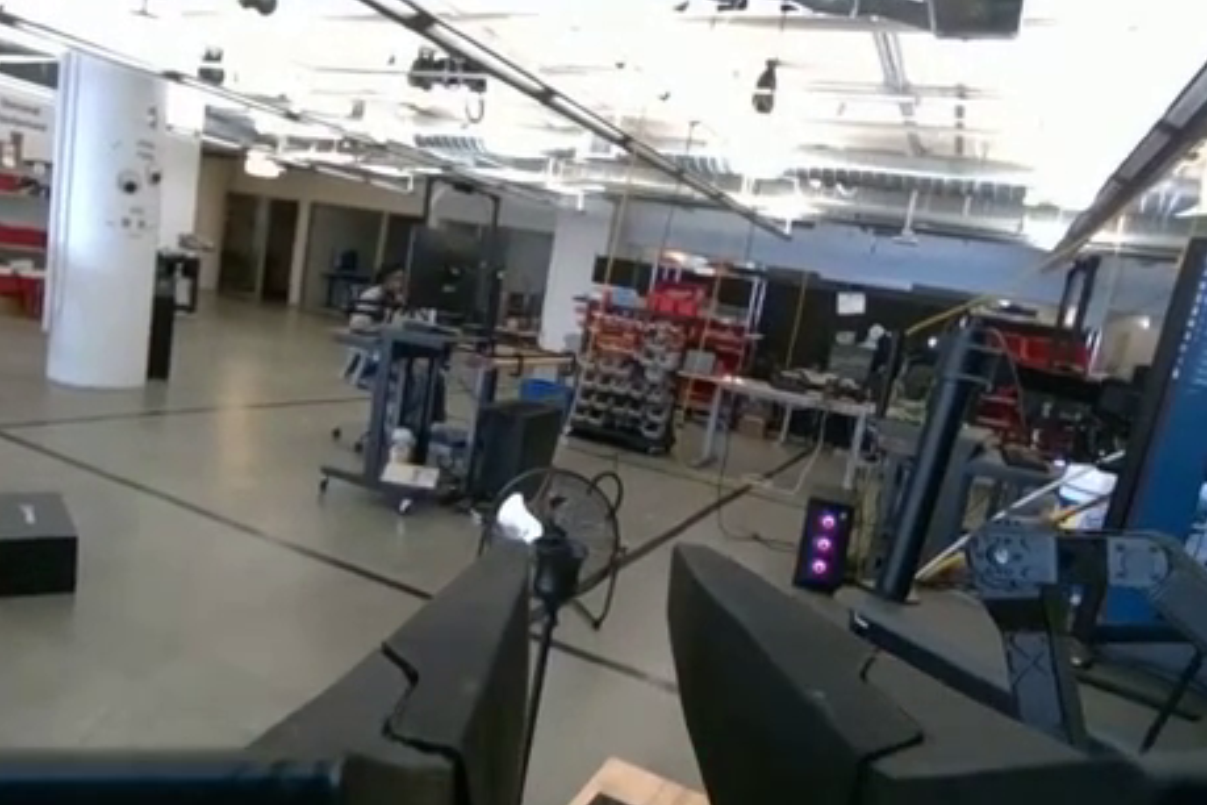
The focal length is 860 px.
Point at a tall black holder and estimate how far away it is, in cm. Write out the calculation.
Position in the image: (966, 359)
Opposite edges: (897, 601), (975, 331)
Apparent span = √((975 − 897)² + (601 − 331)²) = 281 px
Real span ≈ 38.8 cm
Depth = focal length × real span ÷ apparent span = 860 × 38.8 ÷ 281 = 118.7 cm
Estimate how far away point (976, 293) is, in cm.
545.0
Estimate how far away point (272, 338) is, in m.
6.12
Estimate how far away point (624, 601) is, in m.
3.58
